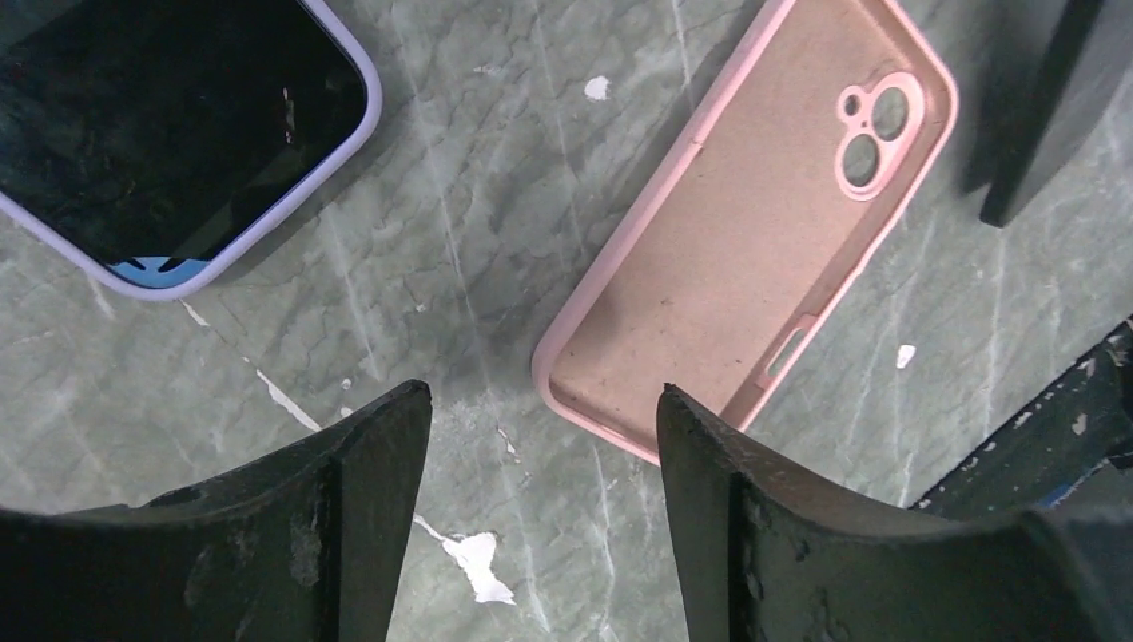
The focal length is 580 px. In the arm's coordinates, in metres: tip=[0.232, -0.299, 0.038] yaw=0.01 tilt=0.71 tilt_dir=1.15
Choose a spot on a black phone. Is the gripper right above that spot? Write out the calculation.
Black phone: pixel (182, 103)
Going straight down, the gripper lands at: (517, 363)
Offset right in the image ≈ -0.074 m
Offset up in the image ≈ 0.069 m
Image right, in the arm's axes = (cos(yaw), sin(yaw)) = (cos(0.01), sin(0.01)) = (1.000, 0.010)
Image up, in the arm's axes = (-sin(yaw), cos(yaw)) = (-0.010, 1.000)
Move = offset right × image right + offset up × image up = -0.074 × (1.000, 0.010) + 0.069 × (-0.010, 1.000) = (-0.075, 0.068) m
Goal = tip + move = (0.232, -0.299) + (-0.075, 0.068) = (0.157, -0.231) m
Length of the move = √((-0.075)² + 0.068²) = 0.101 m
Lined up (within 0.02 m)? 0.101 ≥ 0.02, so no
